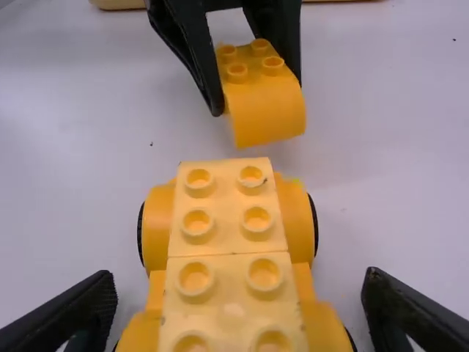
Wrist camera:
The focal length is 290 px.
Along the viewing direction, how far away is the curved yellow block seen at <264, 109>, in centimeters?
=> approx. 11.9 cm
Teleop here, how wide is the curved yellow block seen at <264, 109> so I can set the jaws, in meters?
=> approx. 0.033 m
